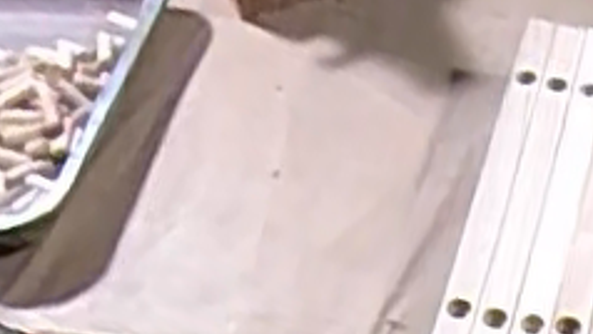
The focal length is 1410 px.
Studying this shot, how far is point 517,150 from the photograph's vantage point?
2.774 ft

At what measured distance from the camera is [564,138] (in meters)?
0.836

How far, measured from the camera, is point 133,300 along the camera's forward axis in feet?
2.709

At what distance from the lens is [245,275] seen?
2.644 ft

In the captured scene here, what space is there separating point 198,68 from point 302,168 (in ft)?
0.332

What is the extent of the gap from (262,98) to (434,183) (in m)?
0.146

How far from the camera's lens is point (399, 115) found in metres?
0.921

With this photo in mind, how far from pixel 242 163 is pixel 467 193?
141 millimetres

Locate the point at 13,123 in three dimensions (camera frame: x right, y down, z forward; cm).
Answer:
(-17.8, -2.7, 92.0)

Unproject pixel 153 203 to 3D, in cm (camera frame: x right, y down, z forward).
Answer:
(-8.8, 2.2, 87.9)

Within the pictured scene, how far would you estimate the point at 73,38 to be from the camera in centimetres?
99.3

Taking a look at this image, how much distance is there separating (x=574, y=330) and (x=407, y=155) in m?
0.219

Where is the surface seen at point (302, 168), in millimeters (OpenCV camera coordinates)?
(4, 1, 915)

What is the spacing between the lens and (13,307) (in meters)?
0.820

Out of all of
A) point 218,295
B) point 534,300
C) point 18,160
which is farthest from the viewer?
point 18,160

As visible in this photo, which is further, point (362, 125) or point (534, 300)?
point (362, 125)

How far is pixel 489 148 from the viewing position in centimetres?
85.7

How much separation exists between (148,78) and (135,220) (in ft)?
0.480

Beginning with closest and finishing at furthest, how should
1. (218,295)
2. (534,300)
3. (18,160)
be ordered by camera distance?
(534,300) < (218,295) < (18,160)

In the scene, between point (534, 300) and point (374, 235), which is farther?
point (374, 235)

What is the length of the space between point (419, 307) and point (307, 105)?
0.717 feet

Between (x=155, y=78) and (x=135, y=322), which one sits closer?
(x=135, y=322)

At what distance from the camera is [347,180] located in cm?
89.7
